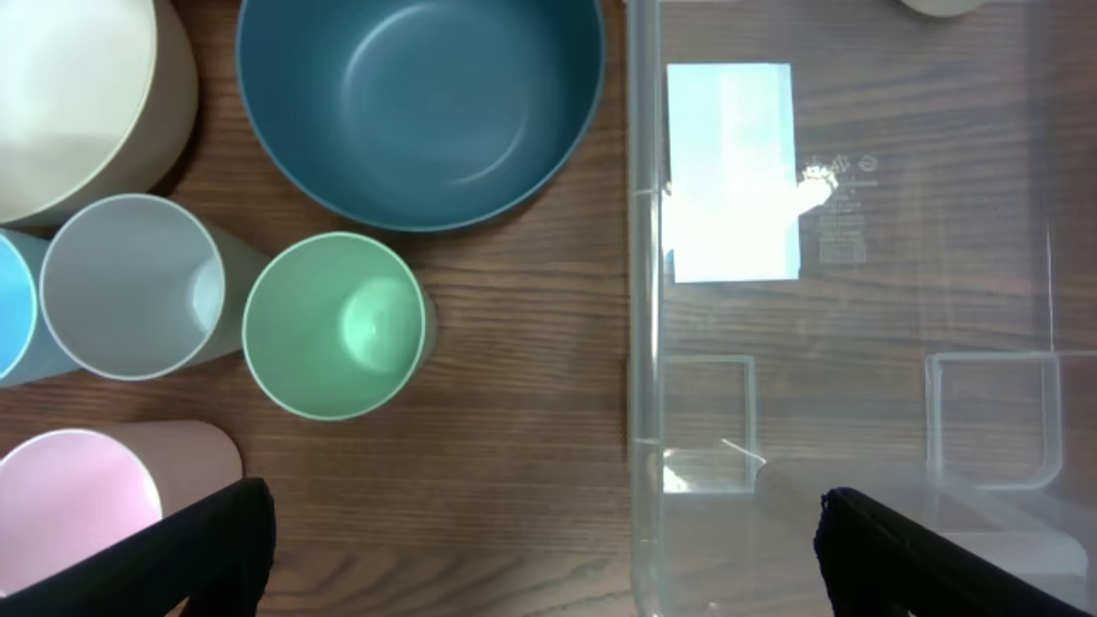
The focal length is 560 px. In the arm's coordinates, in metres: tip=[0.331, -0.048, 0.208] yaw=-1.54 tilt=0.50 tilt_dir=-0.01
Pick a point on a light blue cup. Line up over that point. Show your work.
Light blue cup: pixel (31, 357)
Where the gripper would land: (541, 388)
Offset right in the picture ≈ -0.215 m
Offset up in the picture ≈ 0.018 m
Picture right, in the arm's axes = (cos(yaw), sin(yaw)) = (cos(-1.54), sin(-1.54)) = (0.031, -1.000)
Picture up, in the arm's axes = (-sin(yaw), cos(yaw)) = (1.000, 0.031)
Move = offset right × picture right + offset up × picture up = -0.215 × (0.031, -1.000) + 0.018 × (1.000, 0.031) = (0.011, 0.216) m
New position = tip + move = (0.331, -0.048) + (0.011, 0.216) = (0.342, 0.168) m
Length of the move = √(0.011² + 0.216²) = 0.216 m
Lined up already (within 0.02 m)? 0.216 ≥ 0.02, so no
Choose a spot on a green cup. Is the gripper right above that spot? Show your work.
Green cup: pixel (340, 323)
Where the gripper would land: (541, 388)
Offset right in the picture ≈ -0.111 m
Offset up in the picture ≈ 0.035 m
Picture right, in the arm's axes = (cos(yaw), sin(yaw)) = (cos(-1.54), sin(-1.54)) = (0.031, -1.000)
Picture up, in the arm's axes = (-sin(yaw), cos(yaw)) = (1.000, 0.031)
Move = offset right × picture right + offset up × picture up = -0.111 × (0.031, -1.000) + 0.035 × (1.000, 0.031) = (0.032, 0.112) m
New position = tip + move = (0.331, -0.048) + (0.032, 0.112) = (0.363, 0.064) m
Length of the move = √(0.032² + 0.112²) = 0.116 m
Lined up (within 0.02 m)? 0.116 ≥ 0.02, so no
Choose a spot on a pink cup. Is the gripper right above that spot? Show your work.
Pink cup: pixel (93, 482)
Where the gripper would land: (541, 388)
Offset right in the picture ≈ -0.219 m
Offset up in the picture ≈ -0.045 m
Picture right, in the arm's axes = (cos(yaw), sin(yaw)) = (cos(-1.54), sin(-1.54)) = (0.031, -1.000)
Picture up, in the arm's axes = (-sin(yaw), cos(yaw)) = (1.000, 0.031)
Move = offset right × picture right + offset up × picture up = -0.219 × (0.031, -1.000) + (-0.045) × (1.000, 0.031) = (-0.052, 0.218) m
New position = tip + move = (0.331, -0.048) + (-0.052, 0.218) = (0.279, 0.170) m
Length of the move = √((-0.052)² + 0.218²) = 0.224 m
Lined up (within 0.02 m)? 0.224 ≥ 0.02, so no
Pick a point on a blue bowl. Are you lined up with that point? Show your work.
Blue bowl: pixel (420, 100)
Where the gripper would land: (541, 388)
Offset right in the picture ≈ -0.070 m
Offset up in the picture ≈ 0.162 m
Picture right, in the arm's axes = (cos(yaw), sin(yaw)) = (cos(-1.54), sin(-1.54)) = (0.031, -1.000)
Picture up, in the arm's axes = (-sin(yaw), cos(yaw)) = (1.000, 0.031)
Move = offset right × picture right + offset up × picture up = -0.070 × (0.031, -1.000) + 0.162 × (1.000, 0.031) = (0.160, 0.075) m
New position = tip + move = (0.331, -0.048) + (0.160, 0.075) = (0.491, 0.027) m
Length of the move = √(0.160² + 0.075²) = 0.177 m
Lined up (within 0.02 m)? 0.177 ≥ 0.02, so no
